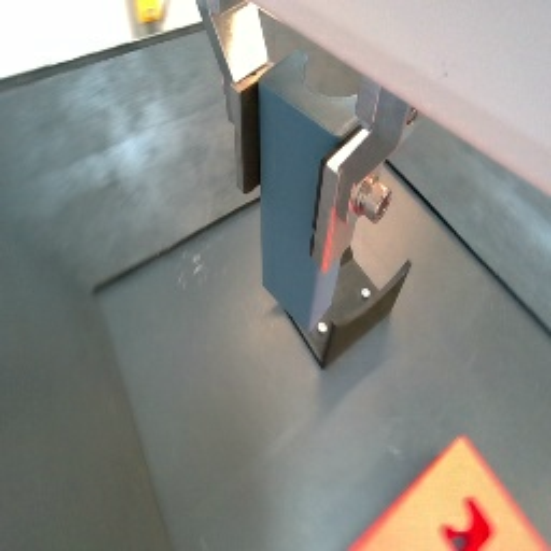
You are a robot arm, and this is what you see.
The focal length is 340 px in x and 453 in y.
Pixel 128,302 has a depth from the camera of 17.2 inches.
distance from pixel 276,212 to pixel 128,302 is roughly 13.3 inches
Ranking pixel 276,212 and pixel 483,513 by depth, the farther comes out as pixel 483,513.
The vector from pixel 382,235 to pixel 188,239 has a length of 11.5 inches.
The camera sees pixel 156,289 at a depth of 17.6 inches.
